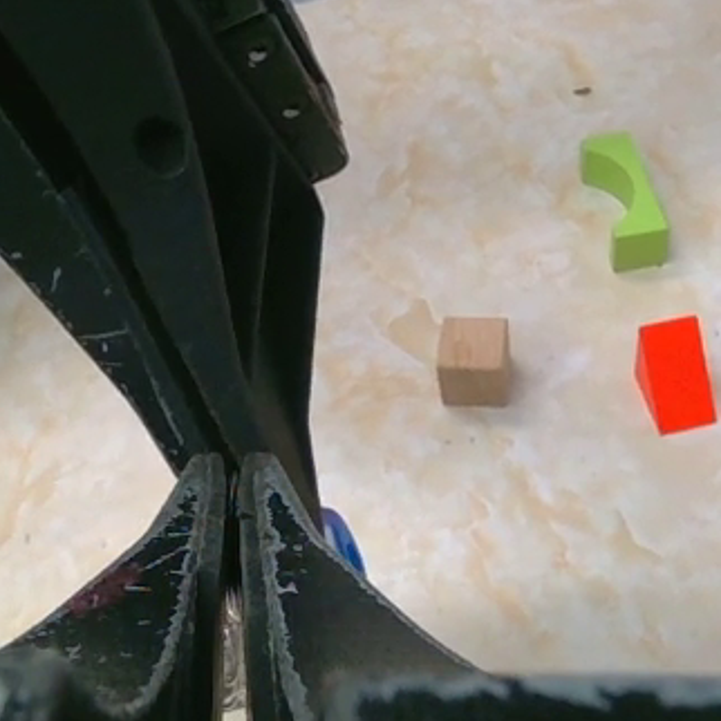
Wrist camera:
Find the true width of the wooden cube seen at (x=471, y=352). Measure in mm.
Answer:
31
Estimate how far the curved green block seen at (x=610, y=155) lies from the wooden cube seen at (x=471, y=352) in the physical scene. Measure in mm.
Answer:
147
Which is nearest the camera out of the curved green block seen at (x=610, y=155) and the red block seen at (x=670, y=363)?
Answer:
red block
